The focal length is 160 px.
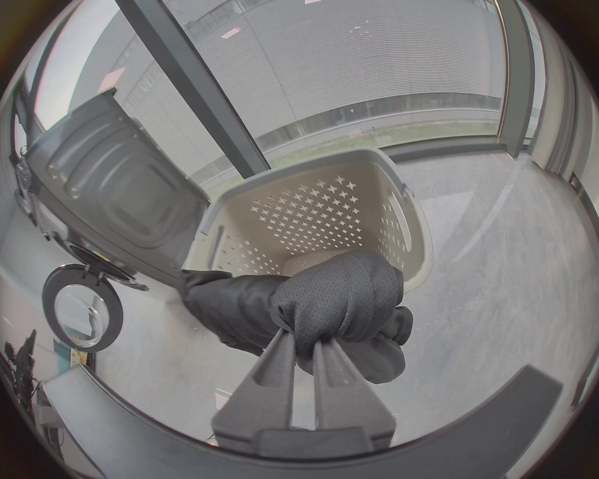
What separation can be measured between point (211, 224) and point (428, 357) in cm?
65.0

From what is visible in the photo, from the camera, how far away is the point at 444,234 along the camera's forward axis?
0.443 meters

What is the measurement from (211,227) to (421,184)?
788mm

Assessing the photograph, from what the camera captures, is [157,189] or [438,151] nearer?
[157,189]

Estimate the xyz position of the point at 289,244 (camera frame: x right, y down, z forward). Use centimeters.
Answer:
(-3.9, 1.9, 55.1)

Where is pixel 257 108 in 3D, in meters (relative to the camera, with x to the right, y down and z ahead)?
(-0.185, -0.564, 0.564)

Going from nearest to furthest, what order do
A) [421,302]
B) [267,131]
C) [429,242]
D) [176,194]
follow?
1. [429,242]
2. [421,302]
3. [176,194]
4. [267,131]

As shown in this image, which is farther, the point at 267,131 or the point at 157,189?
the point at 267,131

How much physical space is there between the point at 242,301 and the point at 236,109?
770 mm

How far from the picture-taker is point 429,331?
1.092 ft

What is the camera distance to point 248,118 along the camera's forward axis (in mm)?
600

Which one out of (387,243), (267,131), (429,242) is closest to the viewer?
(429,242)

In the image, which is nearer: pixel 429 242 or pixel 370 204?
pixel 429 242

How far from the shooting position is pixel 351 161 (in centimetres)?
27.2

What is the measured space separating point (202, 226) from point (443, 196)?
82.5 cm

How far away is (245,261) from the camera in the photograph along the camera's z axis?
0.431 m

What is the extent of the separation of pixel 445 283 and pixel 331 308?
0.528 meters

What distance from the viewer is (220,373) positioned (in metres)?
0.474

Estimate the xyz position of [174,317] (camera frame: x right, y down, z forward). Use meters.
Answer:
(-0.695, 0.436, 0.703)

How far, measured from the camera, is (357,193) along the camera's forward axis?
12.87 inches

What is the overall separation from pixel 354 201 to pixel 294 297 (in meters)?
0.323

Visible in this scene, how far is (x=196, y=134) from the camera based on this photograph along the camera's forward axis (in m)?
0.613

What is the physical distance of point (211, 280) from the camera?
250mm
